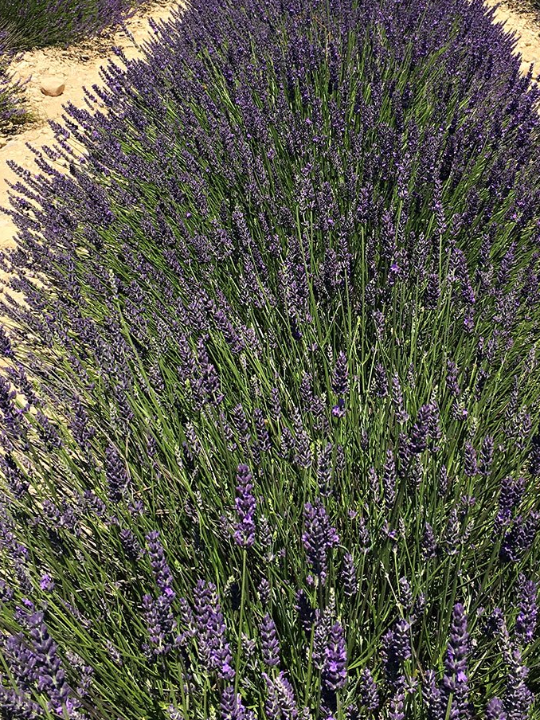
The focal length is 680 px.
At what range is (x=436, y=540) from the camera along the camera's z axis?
1.20 meters

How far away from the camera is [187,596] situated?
1272mm

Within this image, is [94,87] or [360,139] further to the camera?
[94,87]

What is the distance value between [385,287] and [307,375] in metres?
0.65

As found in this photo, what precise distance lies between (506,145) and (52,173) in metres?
1.83

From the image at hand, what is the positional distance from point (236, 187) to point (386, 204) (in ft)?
1.76

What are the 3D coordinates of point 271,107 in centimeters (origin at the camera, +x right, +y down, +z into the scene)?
(0, -105, 275)

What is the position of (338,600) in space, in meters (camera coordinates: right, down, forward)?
(0.13, 0.41, 1.26)

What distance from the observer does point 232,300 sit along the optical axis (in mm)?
2015

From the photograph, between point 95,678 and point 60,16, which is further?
point 60,16

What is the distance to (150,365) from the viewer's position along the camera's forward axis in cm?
170

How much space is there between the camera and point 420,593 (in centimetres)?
108

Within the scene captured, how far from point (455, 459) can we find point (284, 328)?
0.61 metres

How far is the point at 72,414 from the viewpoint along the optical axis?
1588 mm

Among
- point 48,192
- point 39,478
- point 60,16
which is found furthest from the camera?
point 60,16

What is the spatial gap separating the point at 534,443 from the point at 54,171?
2.22 m

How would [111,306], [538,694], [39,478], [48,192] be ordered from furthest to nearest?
[48,192] → [111,306] → [39,478] → [538,694]

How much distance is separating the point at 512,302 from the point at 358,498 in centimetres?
73

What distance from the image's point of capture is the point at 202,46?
361 cm

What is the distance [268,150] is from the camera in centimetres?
249

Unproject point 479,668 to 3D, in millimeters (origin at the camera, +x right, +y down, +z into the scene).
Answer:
(369, 533, 1250)

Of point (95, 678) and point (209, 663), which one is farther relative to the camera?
point (95, 678)

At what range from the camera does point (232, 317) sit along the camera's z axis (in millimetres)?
1769
